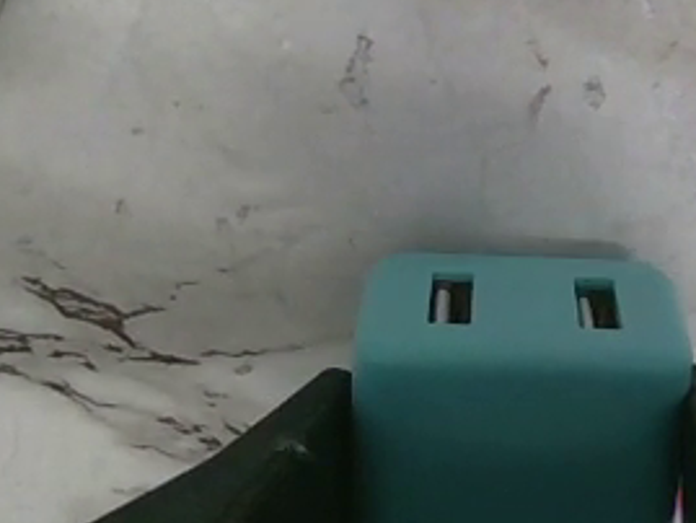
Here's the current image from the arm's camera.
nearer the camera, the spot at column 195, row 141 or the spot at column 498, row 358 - The spot at column 498, row 358.
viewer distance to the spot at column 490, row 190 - 6 inches.
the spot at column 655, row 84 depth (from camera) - 5 inches.
